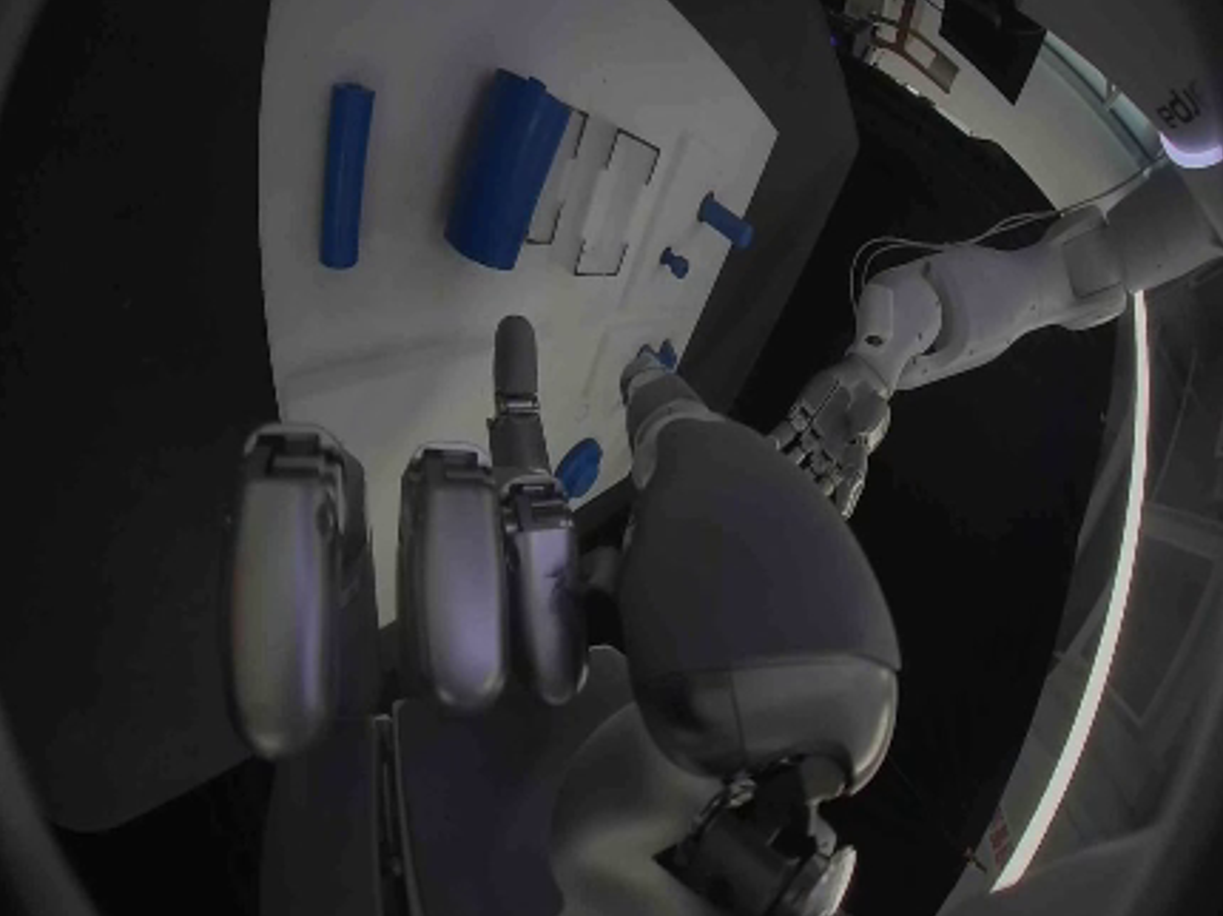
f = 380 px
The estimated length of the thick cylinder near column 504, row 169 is 2.3 in.
